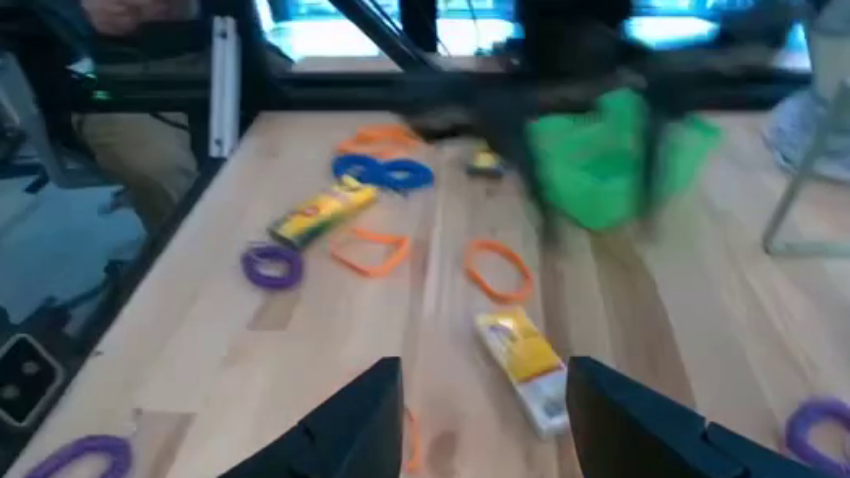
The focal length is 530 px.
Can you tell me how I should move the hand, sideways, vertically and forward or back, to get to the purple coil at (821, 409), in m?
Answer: 0.212 to the right; 0.122 down; 0.168 forward
